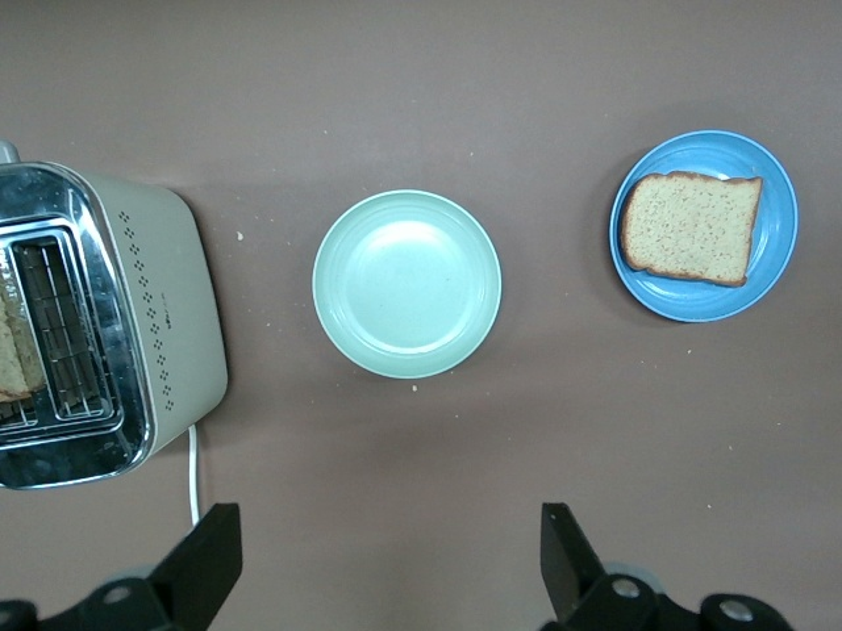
Q: Which way would you flick the bread at x=688, y=222, right or left from the camera's view, to shrink its gap to the toaster at x=107, y=279?
A: Left
Q: If a robot mixed up left and right and fetched what it thought was the right one of the bread at x=688, y=222 and the toaster at x=107, y=279 in this image, which would it bring, the bread at x=688, y=222 or the toaster at x=107, y=279?
A: The toaster
Q: After a horizontal flip of this frame, like a selfie preview, where would the blue plate at x=712, y=151 appear: left or right?
A: Left
